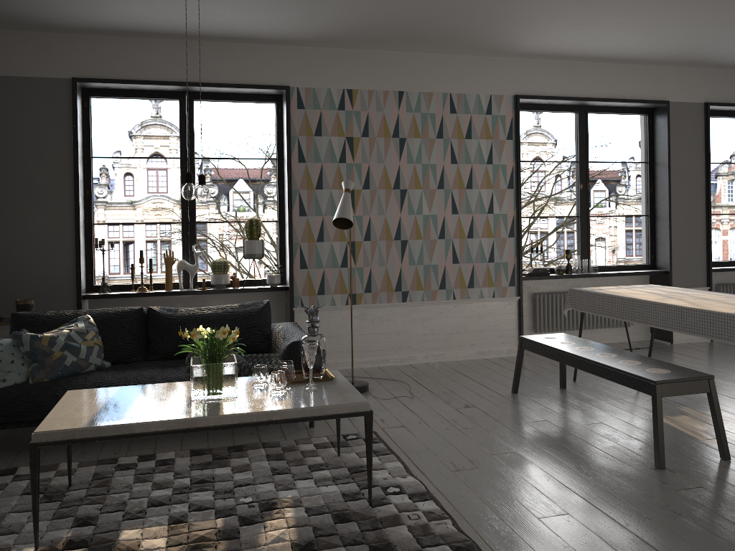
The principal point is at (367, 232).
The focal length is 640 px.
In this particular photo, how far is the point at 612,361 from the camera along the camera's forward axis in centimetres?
395

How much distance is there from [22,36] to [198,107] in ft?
103

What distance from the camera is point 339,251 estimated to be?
594 cm

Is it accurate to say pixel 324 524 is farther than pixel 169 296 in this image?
No

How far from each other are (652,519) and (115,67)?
5.08 m

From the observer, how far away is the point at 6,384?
3.82 m

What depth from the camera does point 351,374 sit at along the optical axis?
5716mm

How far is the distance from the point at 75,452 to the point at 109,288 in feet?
6.68

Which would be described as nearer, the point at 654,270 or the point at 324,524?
the point at 324,524

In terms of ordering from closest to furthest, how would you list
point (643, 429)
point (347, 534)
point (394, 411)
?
point (347, 534) → point (643, 429) → point (394, 411)

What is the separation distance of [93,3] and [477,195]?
3744 mm

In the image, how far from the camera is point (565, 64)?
654cm

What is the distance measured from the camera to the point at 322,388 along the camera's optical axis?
10.6ft

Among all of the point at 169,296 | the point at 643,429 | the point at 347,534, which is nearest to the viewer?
the point at 347,534

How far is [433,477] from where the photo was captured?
10.9 feet

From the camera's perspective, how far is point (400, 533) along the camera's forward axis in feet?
8.78

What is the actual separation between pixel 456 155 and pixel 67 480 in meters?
4.32

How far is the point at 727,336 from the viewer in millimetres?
3700

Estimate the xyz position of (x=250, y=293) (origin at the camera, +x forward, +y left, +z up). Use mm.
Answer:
(6013, 1104, -584)

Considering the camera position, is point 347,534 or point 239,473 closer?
point 347,534

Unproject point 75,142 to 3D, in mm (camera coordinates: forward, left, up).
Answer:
(5323, 2446, 752)

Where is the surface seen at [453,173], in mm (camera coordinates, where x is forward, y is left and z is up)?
(6230, -841, 571)

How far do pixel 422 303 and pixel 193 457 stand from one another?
297 cm
